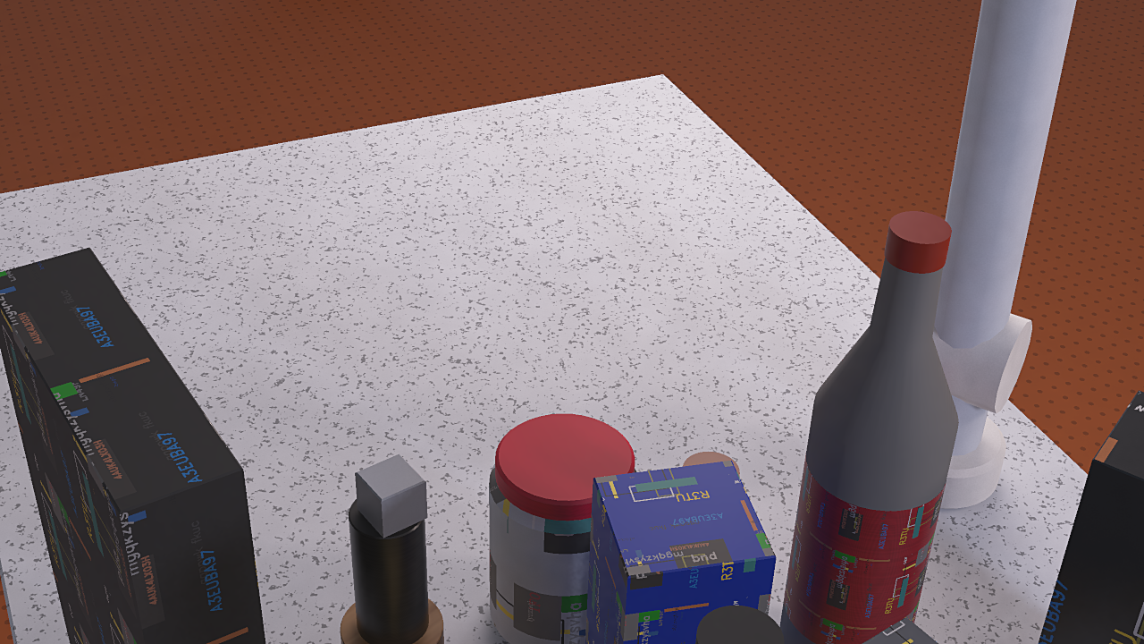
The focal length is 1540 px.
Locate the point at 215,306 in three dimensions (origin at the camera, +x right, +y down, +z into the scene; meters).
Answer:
(-0.278, -0.012, 1.199)

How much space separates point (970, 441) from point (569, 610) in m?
0.311

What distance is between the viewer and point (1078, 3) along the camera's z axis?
149.40 inches

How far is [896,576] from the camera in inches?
32.83

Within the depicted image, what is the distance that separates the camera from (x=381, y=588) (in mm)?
813

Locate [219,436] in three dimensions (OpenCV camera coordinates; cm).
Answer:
(-14.4, 4.7, 62.7)

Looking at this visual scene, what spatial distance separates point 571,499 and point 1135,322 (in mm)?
2091

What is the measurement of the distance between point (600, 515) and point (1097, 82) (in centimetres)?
301.8

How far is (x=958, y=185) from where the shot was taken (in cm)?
90.9

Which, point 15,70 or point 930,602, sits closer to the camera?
point 930,602

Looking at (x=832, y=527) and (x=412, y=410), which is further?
(x=412, y=410)

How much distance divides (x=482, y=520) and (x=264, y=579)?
0.146 m

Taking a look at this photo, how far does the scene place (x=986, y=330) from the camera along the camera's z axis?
960 millimetres

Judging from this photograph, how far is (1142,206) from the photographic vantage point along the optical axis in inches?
118.36

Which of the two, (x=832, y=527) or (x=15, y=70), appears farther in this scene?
(x=15, y=70)

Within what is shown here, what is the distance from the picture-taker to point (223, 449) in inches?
24.44

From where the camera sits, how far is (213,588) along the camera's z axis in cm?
63.7
